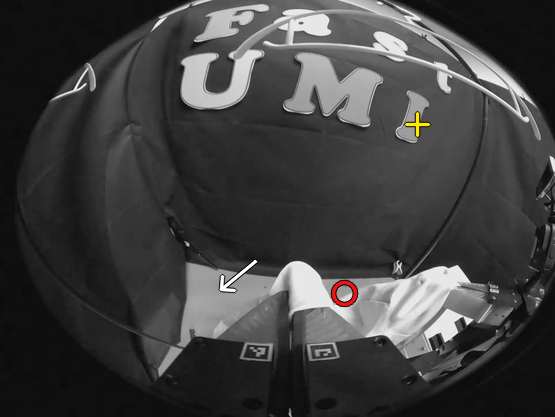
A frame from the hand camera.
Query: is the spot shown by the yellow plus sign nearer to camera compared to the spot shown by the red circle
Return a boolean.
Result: True
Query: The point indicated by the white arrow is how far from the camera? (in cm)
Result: From the viewpoint of this photo, the point indicated by the white arrow is 97.3 cm away.
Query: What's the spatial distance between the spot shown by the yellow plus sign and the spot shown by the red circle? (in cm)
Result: The actual distance between the spot shown by the yellow plus sign and the spot shown by the red circle is close to 116.2 cm.
